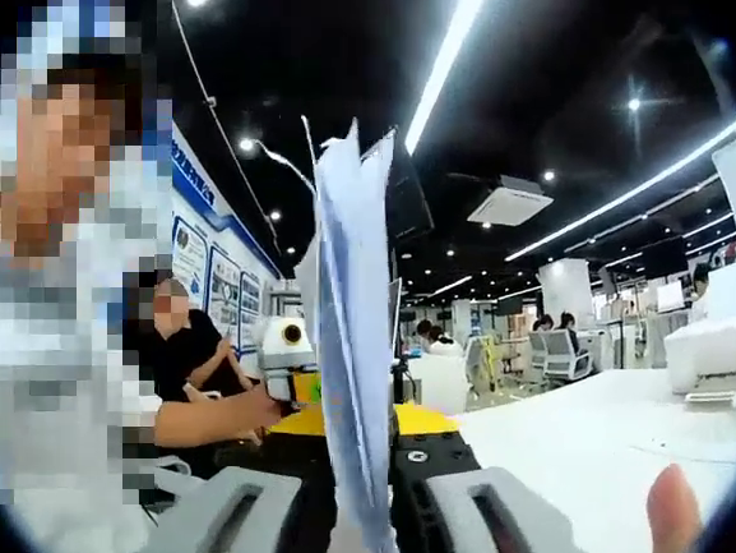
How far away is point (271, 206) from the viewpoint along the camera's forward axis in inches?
139.91

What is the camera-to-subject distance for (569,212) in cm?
340.5

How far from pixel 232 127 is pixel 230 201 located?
1.08 meters

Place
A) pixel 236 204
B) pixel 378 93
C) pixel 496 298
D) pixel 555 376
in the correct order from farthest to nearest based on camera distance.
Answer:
pixel 496 298 → pixel 236 204 → pixel 555 376 → pixel 378 93

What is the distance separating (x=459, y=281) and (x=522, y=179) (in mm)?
2401

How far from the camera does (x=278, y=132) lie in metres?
2.27

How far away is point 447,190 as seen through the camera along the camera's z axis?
330.3cm

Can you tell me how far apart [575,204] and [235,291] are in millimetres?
5143

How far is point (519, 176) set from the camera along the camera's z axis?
112.08 inches

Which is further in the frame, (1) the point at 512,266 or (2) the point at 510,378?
(1) the point at 512,266

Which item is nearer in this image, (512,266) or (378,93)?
(378,93)

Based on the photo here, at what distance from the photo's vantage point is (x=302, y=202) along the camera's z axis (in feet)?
11.63

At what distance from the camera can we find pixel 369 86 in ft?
5.97

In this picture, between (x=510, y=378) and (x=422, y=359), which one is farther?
(x=510, y=378)

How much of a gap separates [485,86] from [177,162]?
2.66 metres

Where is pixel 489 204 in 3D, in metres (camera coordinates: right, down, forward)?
(1.522, -0.906, 3.047)

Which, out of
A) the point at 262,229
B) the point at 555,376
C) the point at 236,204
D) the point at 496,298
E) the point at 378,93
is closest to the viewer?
the point at 378,93

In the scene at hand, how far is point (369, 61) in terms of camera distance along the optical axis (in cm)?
157.3

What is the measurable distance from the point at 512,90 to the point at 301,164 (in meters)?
2.33

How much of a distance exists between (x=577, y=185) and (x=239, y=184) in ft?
14.82

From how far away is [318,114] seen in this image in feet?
6.93

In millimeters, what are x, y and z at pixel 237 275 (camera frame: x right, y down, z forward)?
(-1681, -26, 3182)

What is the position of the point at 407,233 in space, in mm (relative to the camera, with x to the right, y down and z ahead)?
(119, -131, 796)
